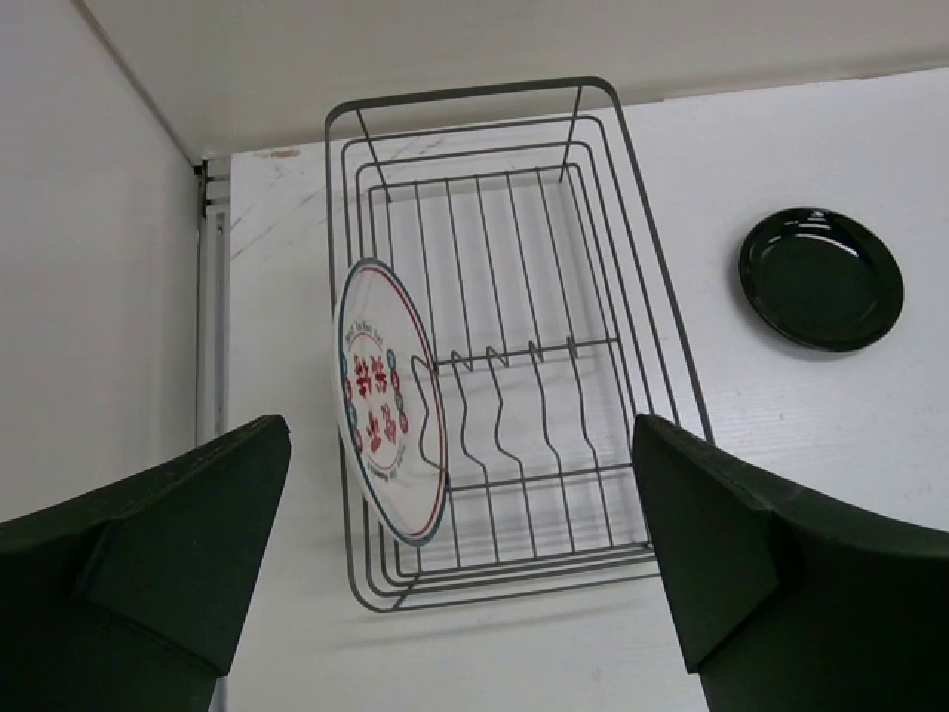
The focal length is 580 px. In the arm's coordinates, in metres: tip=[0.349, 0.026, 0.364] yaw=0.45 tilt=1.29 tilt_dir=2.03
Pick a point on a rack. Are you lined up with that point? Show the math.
Rack: at (527, 583)
Spot straight below the gripper: (477, 552)
Offset right in the picture ≈ 0.040 m
Offset up in the picture ≈ -0.024 m
Picture right, in the arm's axes = (cos(yaw), sin(yaw)) = (cos(0.45), sin(0.45)) = (0.900, 0.435)
Picture up, in the arm's axes = (-sin(yaw), cos(yaw)) = (-0.435, 0.900)
Move = offset right · picture right + offset up · picture up = 0.040 · (0.900, 0.435) + (-0.024) · (-0.435, 0.900) = (0.046, -0.004) m
New position = tip + move = (0.349, 0.026) + (0.046, -0.004) = (0.395, 0.022) m
Distance to move = √(0.046² + (-0.004)²) = 0.046 m
Lined up (within 0.02 m)? 0.046 ≥ 0.02, so no
